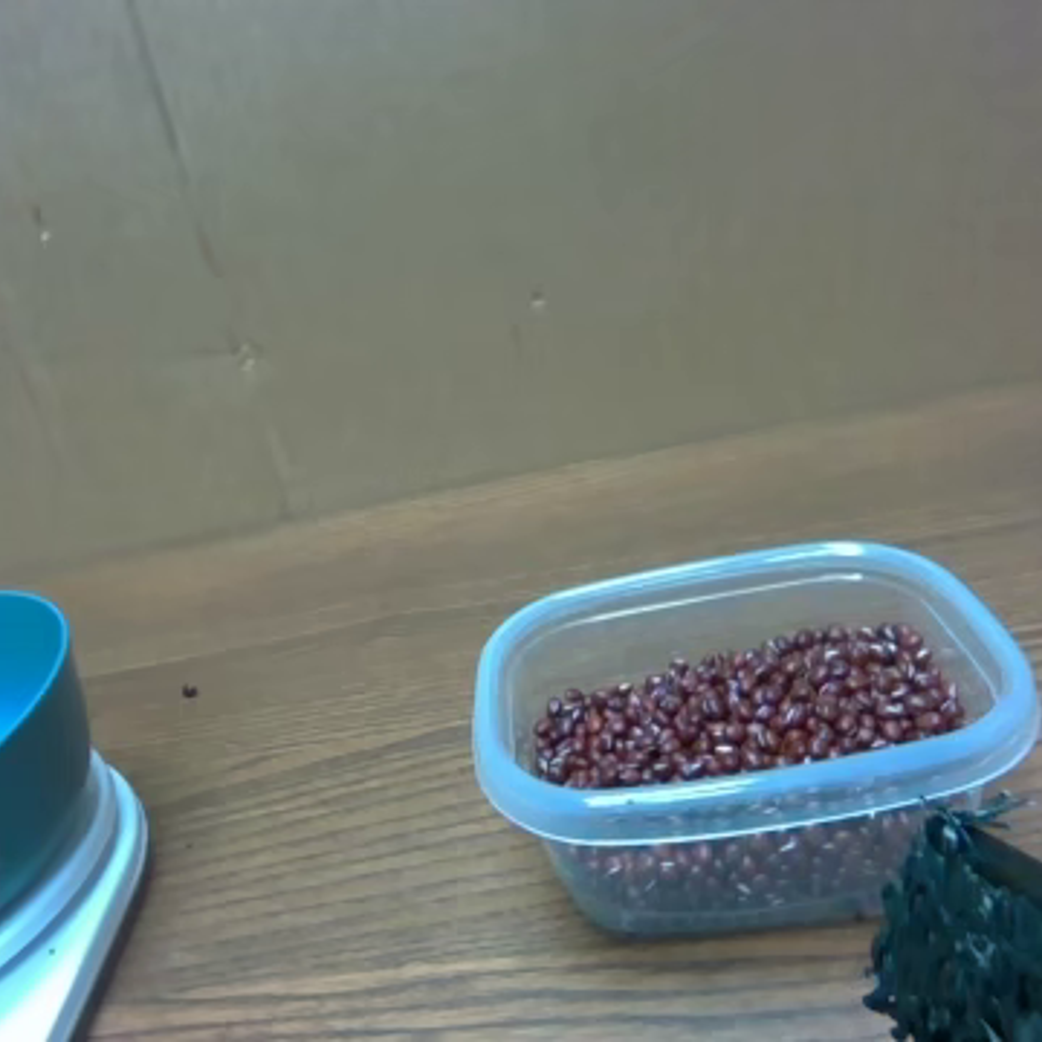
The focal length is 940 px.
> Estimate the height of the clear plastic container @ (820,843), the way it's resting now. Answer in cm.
Around 7.2 cm.
